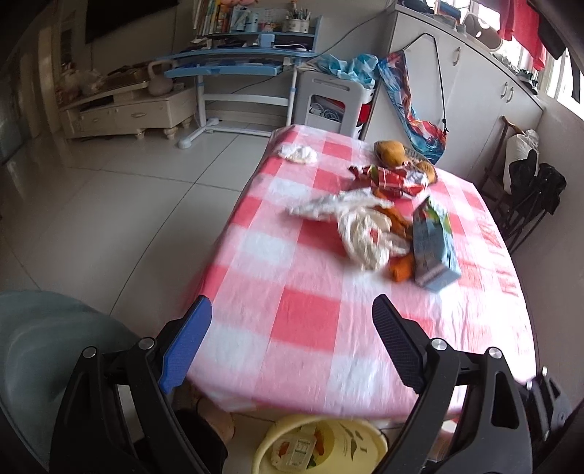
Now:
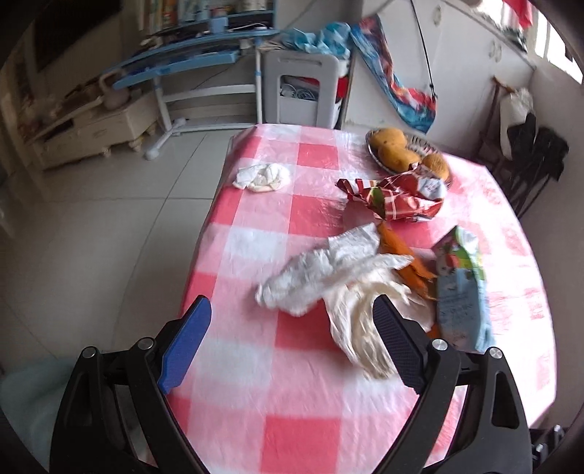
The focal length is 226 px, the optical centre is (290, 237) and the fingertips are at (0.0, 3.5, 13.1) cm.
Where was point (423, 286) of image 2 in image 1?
[403, 229]
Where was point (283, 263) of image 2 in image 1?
[308, 201]
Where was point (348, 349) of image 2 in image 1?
[348, 241]
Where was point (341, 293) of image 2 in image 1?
[345, 210]
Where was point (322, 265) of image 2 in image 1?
[334, 201]
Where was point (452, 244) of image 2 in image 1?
[425, 205]
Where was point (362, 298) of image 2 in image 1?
[358, 218]
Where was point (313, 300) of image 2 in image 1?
[327, 212]
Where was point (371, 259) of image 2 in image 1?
[366, 201]
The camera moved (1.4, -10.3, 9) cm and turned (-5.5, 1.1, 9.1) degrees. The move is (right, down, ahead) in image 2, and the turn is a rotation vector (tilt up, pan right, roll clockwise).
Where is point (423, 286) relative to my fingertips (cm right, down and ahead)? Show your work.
In image 1: (403, 229)
Lens distortion: too large to triangulate
Estimated depth ≈ 17.3 cm
Right of the camera ≈ 11.9 cm
Down from the camera ≈ 4.4 cm
From the fingertips = (right, down, depth) - fingertips = (11.9, 4.4, 17.3) - (0.0, 3.5, 13.1) = (11.9, 0.9, 4.2) cm
Would closing now pinch that exact spot? no
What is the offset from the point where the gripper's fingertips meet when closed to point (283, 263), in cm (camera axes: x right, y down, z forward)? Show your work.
In image 1: (308, 201)
Lens distortion: small
Corrected for the turn = (308, 201) rotated by (5.5, -1.1, -9.1) degrees = (296, 176)
Disparity in y = 176 - 263 = -87 px
Pixels from centre = 176 - 237 = -61 px
Depth = (focal length · move down - pixels from centre · move ahead) / disparity = (226 · (-10.3) - (-61) · 9) / (-87) = (-2327.8 - (-549)) / (-87) = -1778.8 / (-87) = 20.4 cm
Right of the camera = (x - centre x) · depth / focal length = (283 - 290) · 20.4 / 226 = -0.6 cm
Down from the camera = (y - centre y) · depth / focal length = (263 - 237) · 20.4 / 226 = 2.3 cm
From the fingertips = (right, down, depth) - fingertips = (-0.6, 2.3, 20.4) - (0.0, 3.5, 13.1) = (-0.6, -1.2, 7.3) cm
Would closing now pinch that exact spot? no
